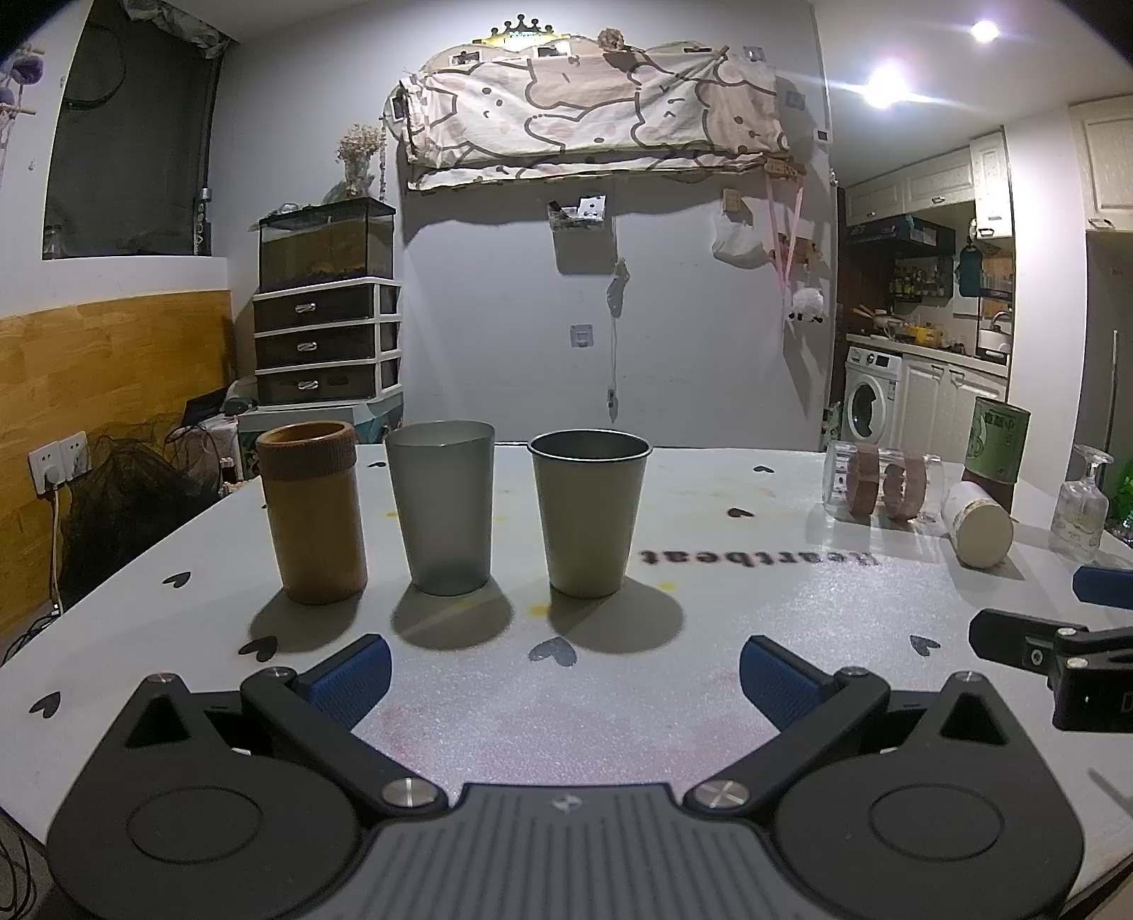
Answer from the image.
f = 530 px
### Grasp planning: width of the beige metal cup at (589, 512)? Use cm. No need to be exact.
7 centimeters.

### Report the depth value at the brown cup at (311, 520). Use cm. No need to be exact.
33 centimeters.

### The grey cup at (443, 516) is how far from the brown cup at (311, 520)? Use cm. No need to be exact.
9 centimeters.

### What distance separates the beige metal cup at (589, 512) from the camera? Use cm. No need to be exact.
34 centimeters.

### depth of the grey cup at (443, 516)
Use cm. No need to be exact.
34 centimeters.

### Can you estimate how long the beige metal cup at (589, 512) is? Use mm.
122 millimeters.

